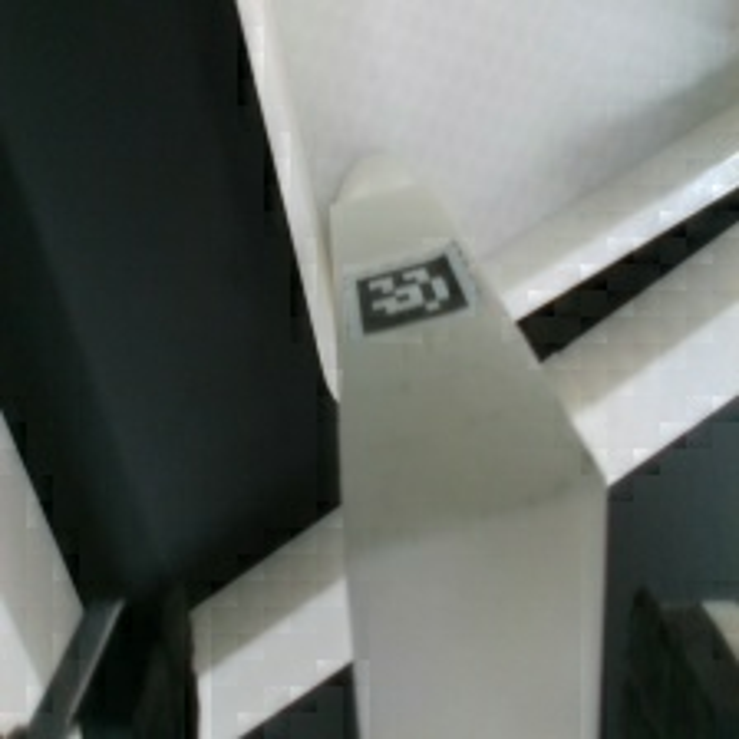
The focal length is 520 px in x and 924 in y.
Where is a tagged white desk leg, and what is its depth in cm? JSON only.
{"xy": [476, 509], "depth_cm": 5.9}
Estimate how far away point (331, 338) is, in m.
0.167
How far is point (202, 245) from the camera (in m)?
0.191
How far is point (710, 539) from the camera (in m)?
0.236
